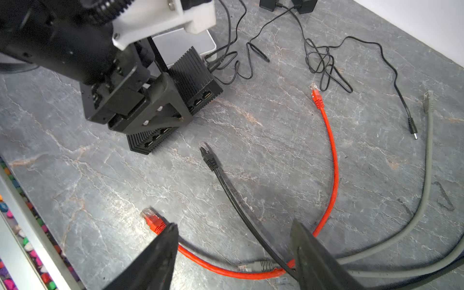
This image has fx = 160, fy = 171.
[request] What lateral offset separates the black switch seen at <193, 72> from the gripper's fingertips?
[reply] left: 0.049 metres
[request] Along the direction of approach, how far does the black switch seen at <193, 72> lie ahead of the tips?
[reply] roughly 0.158 metres
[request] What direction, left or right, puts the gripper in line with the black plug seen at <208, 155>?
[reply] left
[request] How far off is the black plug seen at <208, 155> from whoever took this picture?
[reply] roughly 0.240 metres
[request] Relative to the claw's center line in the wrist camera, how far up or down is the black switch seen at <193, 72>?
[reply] up: 0.065 metres
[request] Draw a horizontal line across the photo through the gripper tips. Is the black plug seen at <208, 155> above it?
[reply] yes
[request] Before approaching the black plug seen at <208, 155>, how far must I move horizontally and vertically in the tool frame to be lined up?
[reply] left: 0.035 metres, down: 0.040 metres
